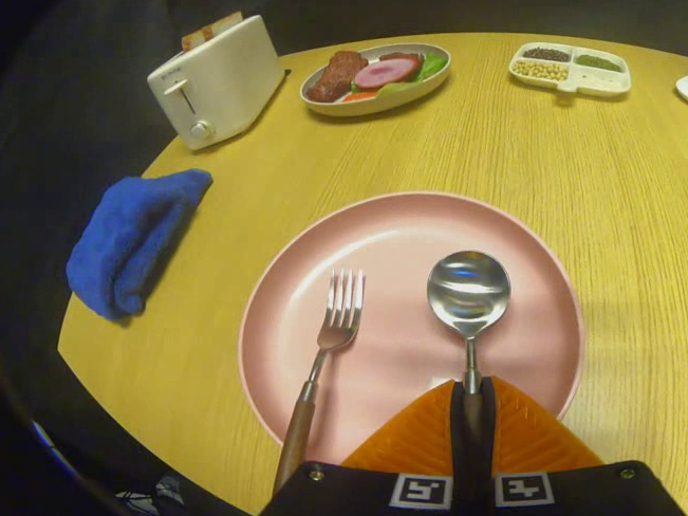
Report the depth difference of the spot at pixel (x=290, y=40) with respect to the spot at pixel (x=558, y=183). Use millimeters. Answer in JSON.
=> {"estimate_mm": 340}
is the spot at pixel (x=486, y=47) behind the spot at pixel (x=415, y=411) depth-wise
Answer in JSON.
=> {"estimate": true}
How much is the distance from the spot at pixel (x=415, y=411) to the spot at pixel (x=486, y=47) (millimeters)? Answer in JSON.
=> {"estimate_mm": 552}
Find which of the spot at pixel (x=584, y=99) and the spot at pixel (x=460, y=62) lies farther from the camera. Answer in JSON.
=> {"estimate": "spot at pixel (x=460, y=62)"}
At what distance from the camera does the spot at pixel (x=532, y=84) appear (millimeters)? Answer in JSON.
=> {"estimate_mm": 318}
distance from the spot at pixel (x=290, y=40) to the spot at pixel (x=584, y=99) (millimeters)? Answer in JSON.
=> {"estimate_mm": 602}
